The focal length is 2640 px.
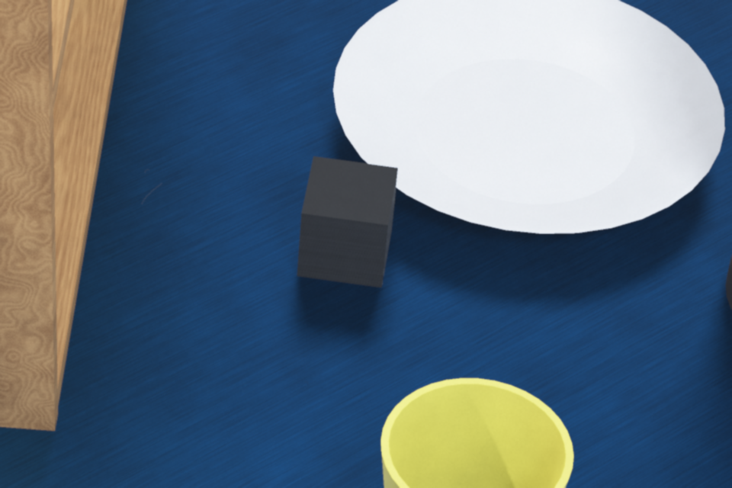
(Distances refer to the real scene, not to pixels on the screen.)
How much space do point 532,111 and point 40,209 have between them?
348 millimetres

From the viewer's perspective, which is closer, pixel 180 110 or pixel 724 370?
pixel 724 370

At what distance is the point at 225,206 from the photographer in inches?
50.48

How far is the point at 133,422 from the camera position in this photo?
1.175 m

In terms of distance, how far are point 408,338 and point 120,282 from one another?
0.138 metres

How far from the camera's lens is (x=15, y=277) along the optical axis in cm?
110.4

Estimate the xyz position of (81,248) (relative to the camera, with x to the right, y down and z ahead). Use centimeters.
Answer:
(-13.3, 0.2, 123.9)

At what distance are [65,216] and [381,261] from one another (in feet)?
0.498

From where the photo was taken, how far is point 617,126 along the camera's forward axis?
1340 mm

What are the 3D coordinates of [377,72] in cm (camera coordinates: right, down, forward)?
(0.6, -8.7, 134.0)

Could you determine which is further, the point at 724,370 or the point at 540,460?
the point at 724,370

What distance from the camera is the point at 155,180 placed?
4.240ft

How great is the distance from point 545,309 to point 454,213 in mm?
63

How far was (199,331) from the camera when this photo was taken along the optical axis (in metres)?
1.219

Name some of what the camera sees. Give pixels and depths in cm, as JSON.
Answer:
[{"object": "block", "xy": [347, 221], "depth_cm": 122.2}]

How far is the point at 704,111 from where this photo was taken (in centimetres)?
132.7

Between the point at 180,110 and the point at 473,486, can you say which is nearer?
the point at 473,486

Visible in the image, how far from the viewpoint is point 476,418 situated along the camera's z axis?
108.5 centimetres
